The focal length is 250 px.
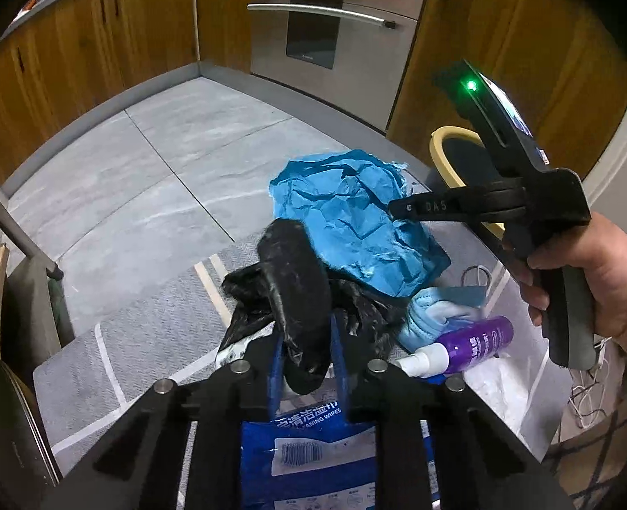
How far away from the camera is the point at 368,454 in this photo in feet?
0.349

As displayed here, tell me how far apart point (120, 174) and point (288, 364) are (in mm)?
795

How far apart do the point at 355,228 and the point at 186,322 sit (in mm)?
157

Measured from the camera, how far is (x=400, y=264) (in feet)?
0.606

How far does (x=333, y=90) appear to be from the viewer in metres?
0.593

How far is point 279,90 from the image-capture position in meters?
0.732

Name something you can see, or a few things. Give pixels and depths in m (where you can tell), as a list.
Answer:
- grey mat [154, 317]: 0.170 m
- tiled floor [154, 161]: 0.603 m
- blue wipes pack [322, 453]: 0.114 m
- steel oven [330, 38]
- black bag [302, 292]: 0.112 m
- face mask [433, 313]: 0.162 m

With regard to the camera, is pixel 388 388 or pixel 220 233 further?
pixel 220 233

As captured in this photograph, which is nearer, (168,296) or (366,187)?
(168,296)

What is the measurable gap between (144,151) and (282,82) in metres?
0.507

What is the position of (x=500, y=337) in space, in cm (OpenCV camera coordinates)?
(15.3, 6.6, 15.6)

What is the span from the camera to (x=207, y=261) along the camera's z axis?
0.664 ft

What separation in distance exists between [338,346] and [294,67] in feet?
2.653

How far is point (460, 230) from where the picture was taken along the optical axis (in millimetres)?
253

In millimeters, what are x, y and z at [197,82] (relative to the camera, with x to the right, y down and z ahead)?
(-574, -865, 947)

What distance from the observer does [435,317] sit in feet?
0.529

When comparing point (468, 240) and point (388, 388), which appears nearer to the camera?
point (388, 388)

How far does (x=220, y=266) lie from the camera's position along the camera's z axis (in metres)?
0.202
